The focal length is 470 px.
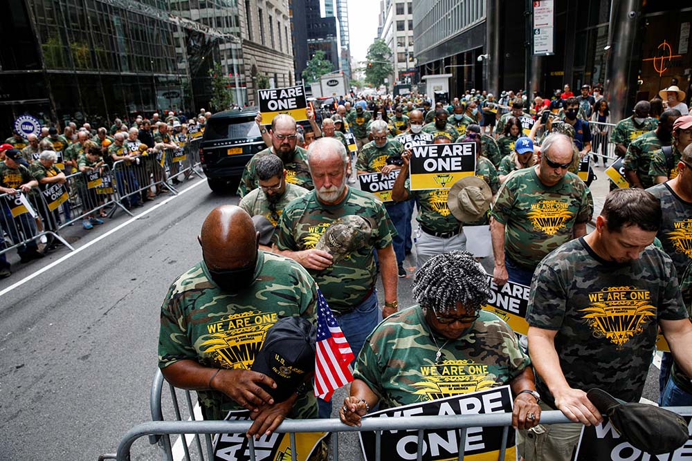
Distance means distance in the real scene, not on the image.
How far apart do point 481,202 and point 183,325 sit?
146 inches

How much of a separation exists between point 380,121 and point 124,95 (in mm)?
24461

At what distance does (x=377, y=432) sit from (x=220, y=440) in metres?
0.74

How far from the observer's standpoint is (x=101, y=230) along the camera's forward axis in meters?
10.8

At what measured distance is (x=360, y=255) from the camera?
3.44 metres

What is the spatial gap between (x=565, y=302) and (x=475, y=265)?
0.61 m

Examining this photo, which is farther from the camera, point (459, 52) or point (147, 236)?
point (459, 52)

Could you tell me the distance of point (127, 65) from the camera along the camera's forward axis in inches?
1081

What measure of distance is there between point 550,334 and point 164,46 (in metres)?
35.7

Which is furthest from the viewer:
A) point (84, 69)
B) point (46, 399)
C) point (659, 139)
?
point (84, 69)

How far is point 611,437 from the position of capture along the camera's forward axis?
6.63 feet

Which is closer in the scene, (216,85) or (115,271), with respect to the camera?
(115,271)

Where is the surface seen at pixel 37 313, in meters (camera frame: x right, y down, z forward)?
(-4.31, 1.16, 6.59)

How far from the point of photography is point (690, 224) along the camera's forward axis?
3219 mm

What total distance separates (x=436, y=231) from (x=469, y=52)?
4008cm

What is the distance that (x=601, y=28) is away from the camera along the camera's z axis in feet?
71.9

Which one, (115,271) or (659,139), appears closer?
(659,139)

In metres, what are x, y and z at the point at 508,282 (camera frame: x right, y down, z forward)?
(1.31, 0.42, 3.80)

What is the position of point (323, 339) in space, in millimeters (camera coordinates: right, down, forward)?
(-120, 580, 2521)

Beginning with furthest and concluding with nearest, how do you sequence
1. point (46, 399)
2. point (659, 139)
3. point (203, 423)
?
1. point (659, 139)
2. point (46, 399)
3. point (203, 423)

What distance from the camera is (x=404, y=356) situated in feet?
7.27

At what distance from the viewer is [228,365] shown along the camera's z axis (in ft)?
7.30

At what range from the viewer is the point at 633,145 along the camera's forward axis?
5.51 m
